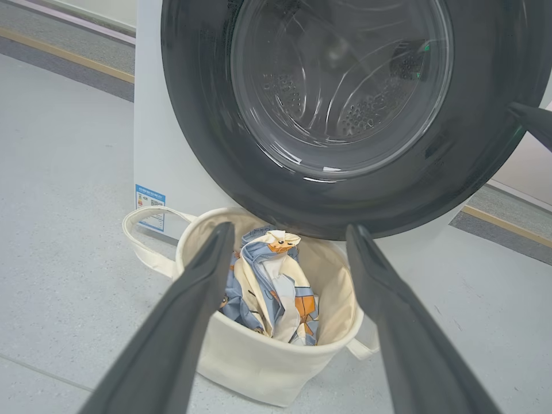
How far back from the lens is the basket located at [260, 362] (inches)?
Close to 15.8 in.
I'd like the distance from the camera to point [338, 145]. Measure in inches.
It's roughly 18.7 in from the lens.
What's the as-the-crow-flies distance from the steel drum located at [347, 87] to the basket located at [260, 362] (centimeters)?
Around 43.0 cm, point to point.
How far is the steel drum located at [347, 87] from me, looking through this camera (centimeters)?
Roughly 42.7 cm from the viewpoint.
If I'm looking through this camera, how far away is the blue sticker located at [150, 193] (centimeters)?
It's 62.3 cm away.
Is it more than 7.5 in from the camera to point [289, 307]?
Yes
